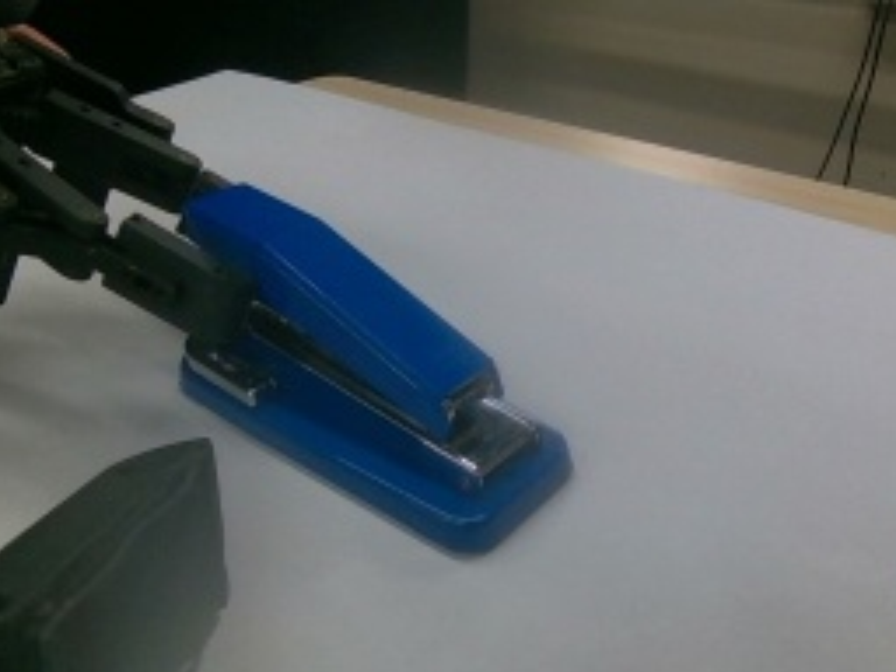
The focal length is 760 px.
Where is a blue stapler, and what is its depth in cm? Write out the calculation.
Position in the image: (351, 376)
Edge pixels: (299, 463), (407, 291)
Apparent size = √((407 - 299)² + (463 - 291)²) = 203 px
Physical size ≈ 5.8 cm
Distance = focal length · physical size / apparent size = 760 · 5.8 / 203 = 21.7 cm
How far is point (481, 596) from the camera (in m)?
0.186
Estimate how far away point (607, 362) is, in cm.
26.5
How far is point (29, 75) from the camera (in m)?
0.233
